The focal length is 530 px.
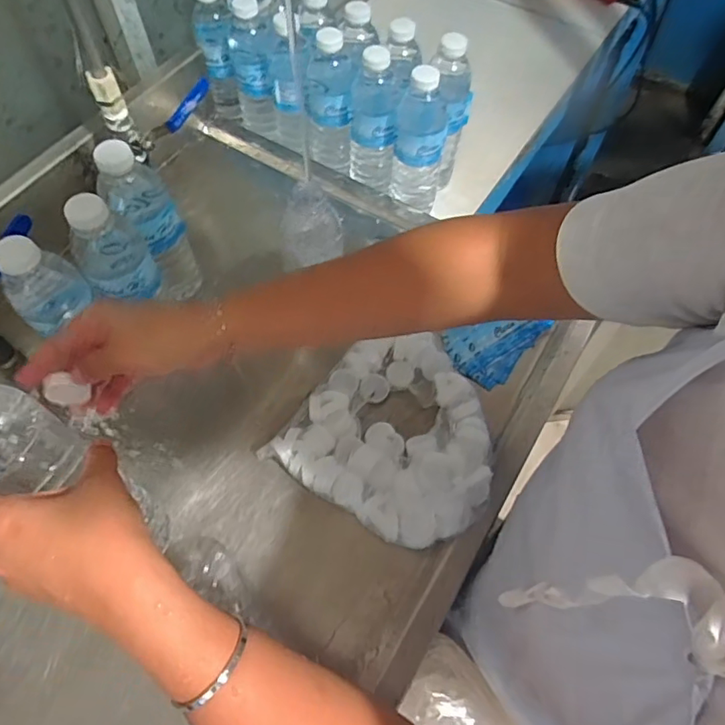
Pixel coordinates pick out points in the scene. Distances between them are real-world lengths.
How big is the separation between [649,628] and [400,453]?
1.015 feet

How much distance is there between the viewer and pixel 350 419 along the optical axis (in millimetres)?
553

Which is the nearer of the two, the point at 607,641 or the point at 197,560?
the point at 607,641

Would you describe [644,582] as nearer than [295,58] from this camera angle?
Yes

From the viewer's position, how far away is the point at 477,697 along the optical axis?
0.60 m

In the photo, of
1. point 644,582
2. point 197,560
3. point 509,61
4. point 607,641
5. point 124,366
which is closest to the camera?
point 644,582

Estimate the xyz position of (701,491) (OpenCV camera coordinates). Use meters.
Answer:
(0.154, 0.058, 0.241)

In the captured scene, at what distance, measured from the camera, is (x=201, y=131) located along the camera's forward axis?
2.522ft

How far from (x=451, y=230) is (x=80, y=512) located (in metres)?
0.30

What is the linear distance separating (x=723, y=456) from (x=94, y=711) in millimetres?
508

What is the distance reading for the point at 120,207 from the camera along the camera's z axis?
0.49m

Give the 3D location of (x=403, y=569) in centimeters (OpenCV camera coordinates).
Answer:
(3.9, 19.8, 50.9)

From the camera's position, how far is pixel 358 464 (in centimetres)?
52.6

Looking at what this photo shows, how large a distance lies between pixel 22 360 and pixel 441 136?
0.55 metres

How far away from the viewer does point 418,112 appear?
633 mm

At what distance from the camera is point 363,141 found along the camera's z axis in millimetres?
667

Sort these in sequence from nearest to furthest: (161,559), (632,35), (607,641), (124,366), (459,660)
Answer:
(607,641), (161,559), (124,366), (459,660), (632,35)

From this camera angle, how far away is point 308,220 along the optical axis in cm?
46.7

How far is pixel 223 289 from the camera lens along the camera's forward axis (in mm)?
838

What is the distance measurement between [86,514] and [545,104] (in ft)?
3.43

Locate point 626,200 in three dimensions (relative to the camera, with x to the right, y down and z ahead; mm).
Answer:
(154, -95, 311)

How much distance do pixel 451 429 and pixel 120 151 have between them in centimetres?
40.0

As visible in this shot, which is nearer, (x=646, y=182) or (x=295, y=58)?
(x=646, y=182)
